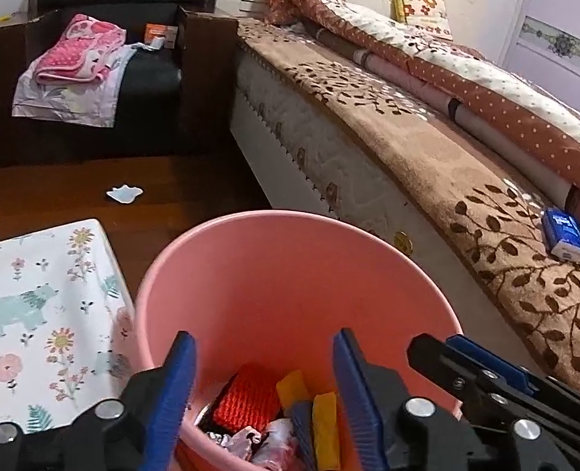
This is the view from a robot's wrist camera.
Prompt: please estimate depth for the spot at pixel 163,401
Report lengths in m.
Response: about 0.082 m

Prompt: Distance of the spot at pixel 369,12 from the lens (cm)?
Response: about 147.3 cm

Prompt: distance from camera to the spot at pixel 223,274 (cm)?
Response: about 30.1 cm

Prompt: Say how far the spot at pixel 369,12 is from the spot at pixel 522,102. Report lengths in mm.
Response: about 1208 mm

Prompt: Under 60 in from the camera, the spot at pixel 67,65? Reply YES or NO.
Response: YES

